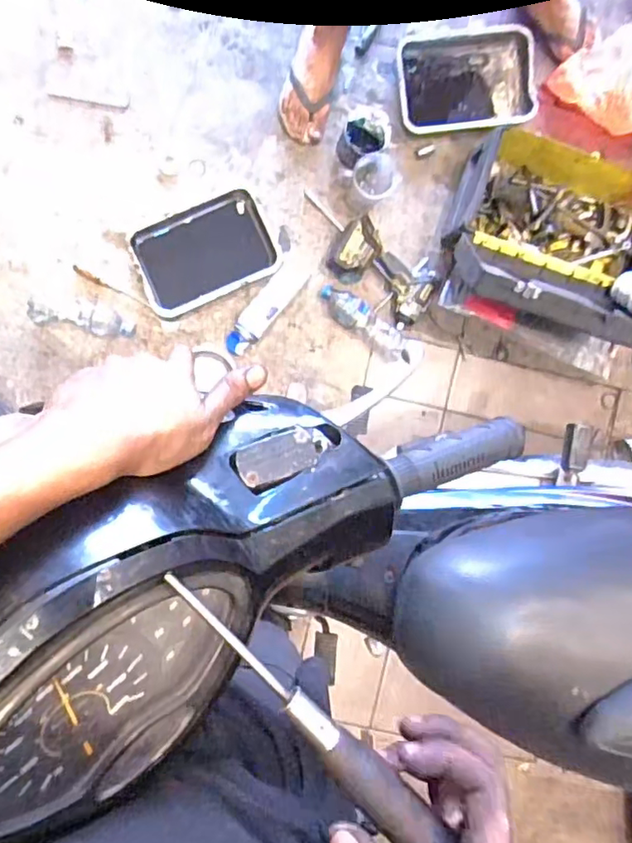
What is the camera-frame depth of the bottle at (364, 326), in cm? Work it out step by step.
Edge pixels: (319, 291), (407, 354)
Real size across the line of sight ≈ 25.6 cm
Apparent size = √((407 − 319)² + (354 − 291)²) = 108 px
Focal length ≈ 580 px
Distance = focal length × real size ÷ apparent size = 580 × 25.6 ÷ 108 = 137.5 cm
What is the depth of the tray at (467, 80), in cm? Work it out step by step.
Edge pixels: (397, 80), (534, 80)
Real size across the line of sight ≈ 33.9 cm
Apparent size = 534 − 397 = 137 px
Distance = focal length × real size ÷ apparent size = 580 × 33.9 ÷ 137 = 143.5 cm
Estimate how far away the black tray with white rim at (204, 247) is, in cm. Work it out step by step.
Edge pixels: (143, 284), (266, 225)
Real size across the line of sight ≈ 31.5 cm
Apparent size = √((266 − 143)² + (284 − 225)²) = 136 px
Distance = focal length × real size ÷ apparent size = 580 × 31.5 ÷ 136 = 134.3 cm
